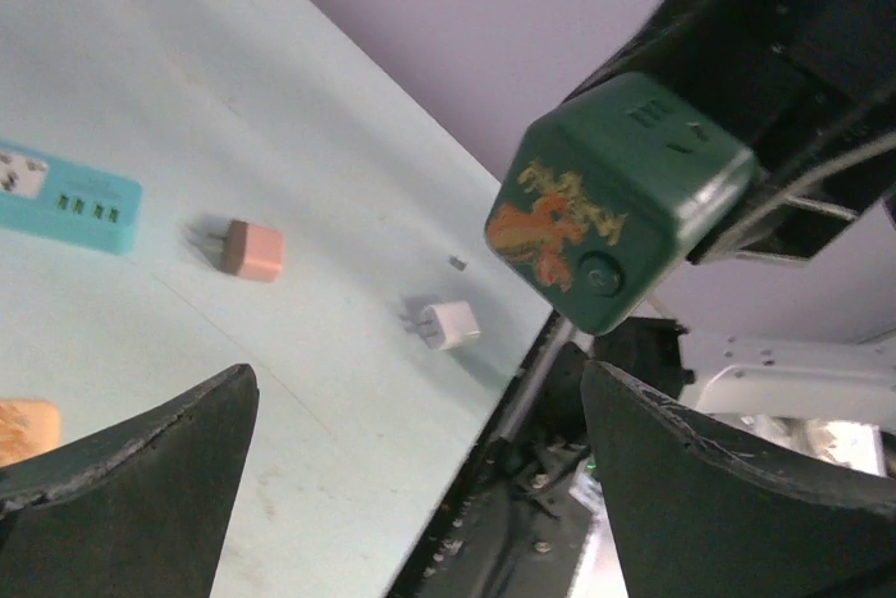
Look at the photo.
Where would the white two-prong plug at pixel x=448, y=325 be in the camera's coordinate system (x right, y down, z forward)? Give x, y, z in millimetres.
Answer: 19, 16, 515
